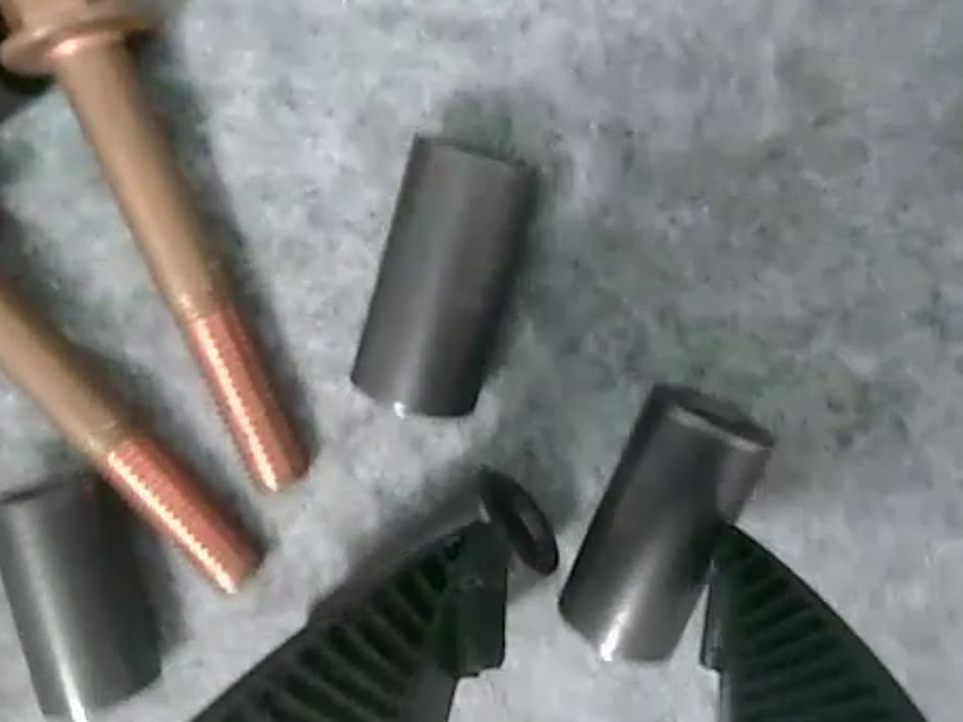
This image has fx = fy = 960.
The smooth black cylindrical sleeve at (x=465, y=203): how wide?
1.7 cm

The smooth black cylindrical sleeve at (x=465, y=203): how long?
3.4 cm

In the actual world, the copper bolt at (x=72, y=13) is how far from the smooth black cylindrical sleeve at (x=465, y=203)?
5.5 cm

